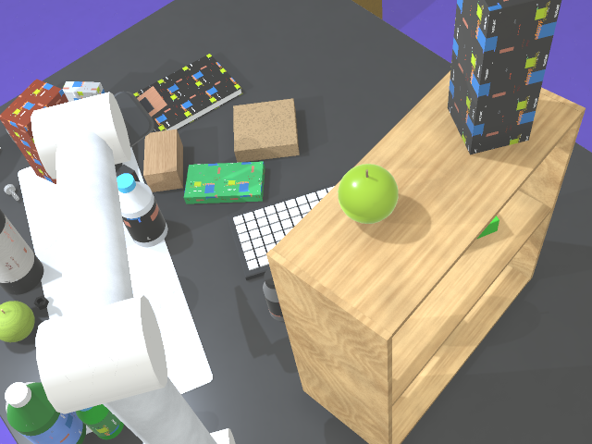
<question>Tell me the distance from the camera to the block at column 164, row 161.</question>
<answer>around 1.29 m</answer>
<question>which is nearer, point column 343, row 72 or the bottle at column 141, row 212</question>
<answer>the bottle at column 141, row 212</answer>
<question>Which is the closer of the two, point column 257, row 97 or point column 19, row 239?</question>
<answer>point column 19, row 239</answer>
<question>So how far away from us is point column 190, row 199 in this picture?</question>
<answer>around 1.28 m</answer>
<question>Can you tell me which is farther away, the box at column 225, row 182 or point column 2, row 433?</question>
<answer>point column 2, row 433</answer>
